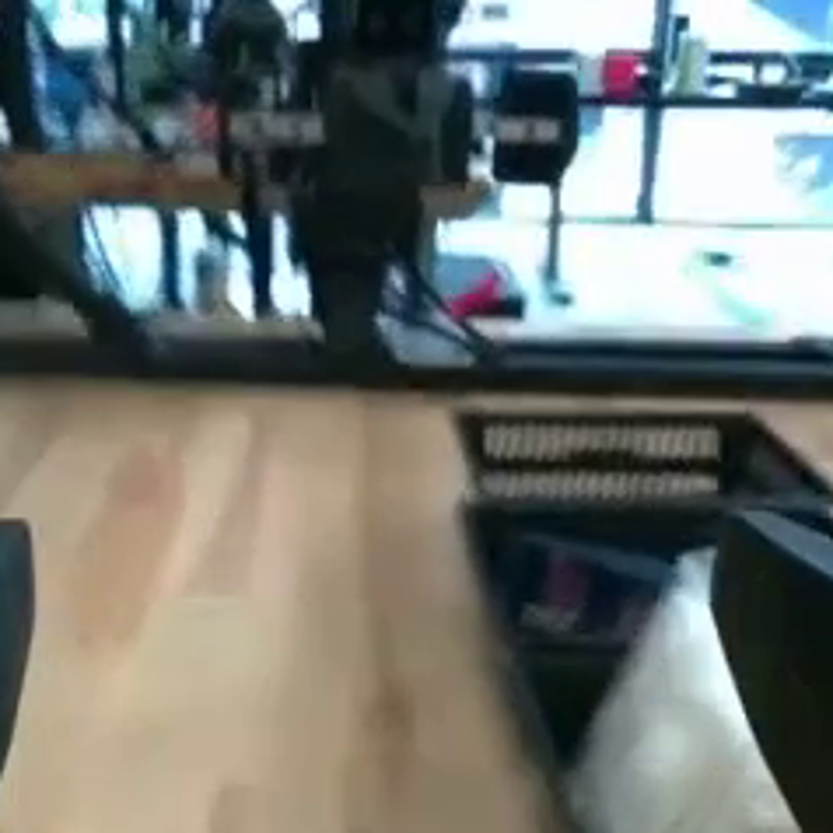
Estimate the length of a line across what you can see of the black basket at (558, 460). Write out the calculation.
Real size ≈ 15.6 cm
Opposite edges: (470, 460), (803, 460)
Size in pixels = 803 - 470 = 333 px
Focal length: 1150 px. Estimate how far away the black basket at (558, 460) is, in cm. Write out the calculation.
Depth = focal length · real size / size in pixels = 1150 · 15.6 / 333 = 53.9 cm
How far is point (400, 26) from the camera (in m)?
0.586
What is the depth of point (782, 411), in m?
0.734
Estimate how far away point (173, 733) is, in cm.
40.8
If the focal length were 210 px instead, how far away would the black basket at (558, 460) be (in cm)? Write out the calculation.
Depth = focal length · real size / size in pixels = 210 · 15.6 / 333 = 9.8 cm
